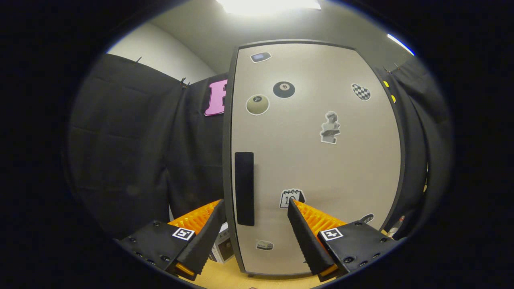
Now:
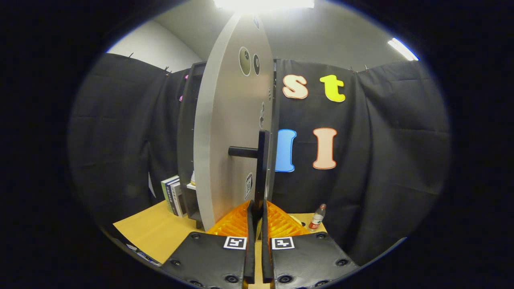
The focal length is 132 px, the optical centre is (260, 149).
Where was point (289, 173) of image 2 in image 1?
hidden
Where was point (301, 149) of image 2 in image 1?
hidden
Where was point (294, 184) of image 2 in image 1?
hidden
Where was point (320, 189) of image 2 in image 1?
hidden
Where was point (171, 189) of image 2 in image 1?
hidden
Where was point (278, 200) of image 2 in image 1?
hidden
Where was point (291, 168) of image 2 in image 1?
hidden
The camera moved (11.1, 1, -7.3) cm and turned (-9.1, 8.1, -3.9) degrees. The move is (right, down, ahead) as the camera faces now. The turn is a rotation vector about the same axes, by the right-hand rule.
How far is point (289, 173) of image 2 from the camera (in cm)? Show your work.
Match in image 1: hidden, so can't triangulate
Estimated depth ≈ 68.7 cm
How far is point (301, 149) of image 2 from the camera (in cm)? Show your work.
Match in image 1: hidden, so can't triangulate
Estimated depth ≈ 67.6 cm
